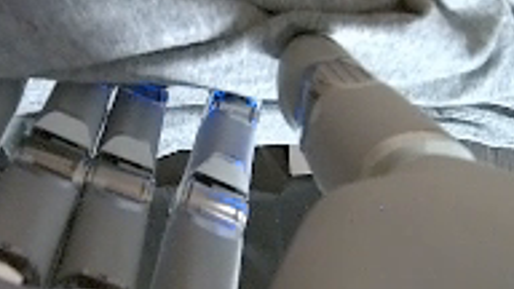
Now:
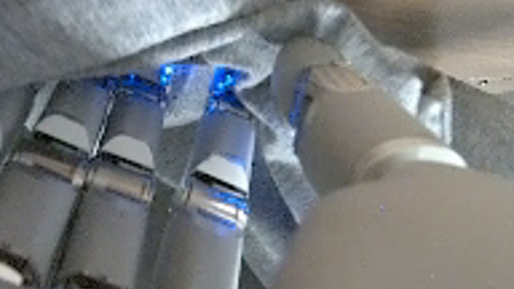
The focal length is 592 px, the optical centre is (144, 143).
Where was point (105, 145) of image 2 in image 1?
moved
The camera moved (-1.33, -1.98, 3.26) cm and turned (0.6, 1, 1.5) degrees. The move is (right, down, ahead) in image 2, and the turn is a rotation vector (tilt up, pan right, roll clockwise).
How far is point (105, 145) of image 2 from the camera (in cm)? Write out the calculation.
Same point in image 1: it moved, so can't triangulate
Estimated depth: about 11.7 cm
